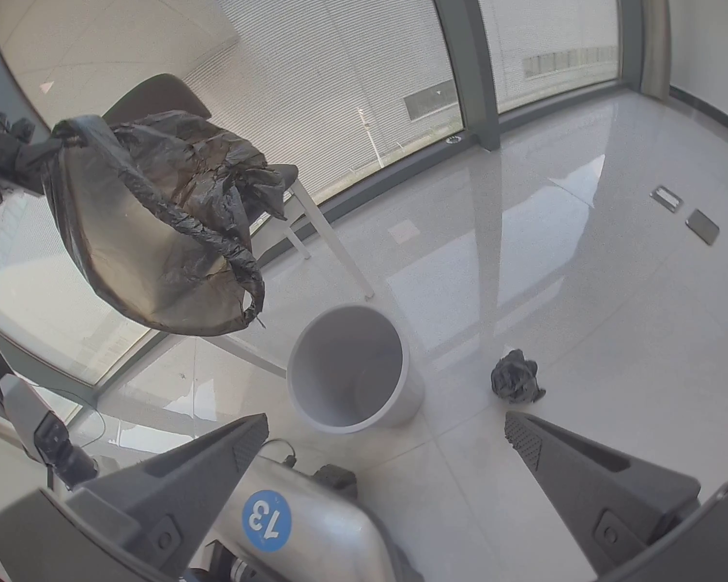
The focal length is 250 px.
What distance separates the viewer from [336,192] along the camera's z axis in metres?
1.06

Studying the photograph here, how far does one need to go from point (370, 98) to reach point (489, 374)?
1019 millimetres

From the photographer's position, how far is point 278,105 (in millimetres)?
749

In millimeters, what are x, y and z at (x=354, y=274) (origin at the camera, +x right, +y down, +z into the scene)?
(-28, -45, 690)

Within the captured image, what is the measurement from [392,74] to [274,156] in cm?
55.6

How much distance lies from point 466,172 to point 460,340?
718 millimetres

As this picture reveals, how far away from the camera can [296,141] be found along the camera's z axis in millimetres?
861

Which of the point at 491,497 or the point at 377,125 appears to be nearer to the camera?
the point at 491,497

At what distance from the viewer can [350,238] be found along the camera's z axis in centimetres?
96.5

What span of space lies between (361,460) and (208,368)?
721mm

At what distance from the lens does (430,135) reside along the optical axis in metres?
0.99

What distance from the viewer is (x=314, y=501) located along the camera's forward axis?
0.31m

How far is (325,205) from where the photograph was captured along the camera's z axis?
1036 mm

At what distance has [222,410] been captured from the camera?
2.478 ft

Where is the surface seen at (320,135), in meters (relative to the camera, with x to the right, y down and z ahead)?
(-0.175, -0.599, 0.873)

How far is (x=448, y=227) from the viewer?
798 mm

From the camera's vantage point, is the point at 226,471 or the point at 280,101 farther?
the point at 280,101

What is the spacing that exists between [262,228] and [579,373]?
736 mm

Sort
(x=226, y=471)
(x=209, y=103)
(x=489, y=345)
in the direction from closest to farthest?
(x=226, y=471), (x=489, y=345), (x=209, y=103)

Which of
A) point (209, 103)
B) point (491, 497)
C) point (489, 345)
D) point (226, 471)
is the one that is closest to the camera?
point (226, 471)

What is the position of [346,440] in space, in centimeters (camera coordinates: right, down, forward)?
(-4.9, 36.7, 56.4)

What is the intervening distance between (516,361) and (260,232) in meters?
0.53

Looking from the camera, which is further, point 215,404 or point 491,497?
point 215,404
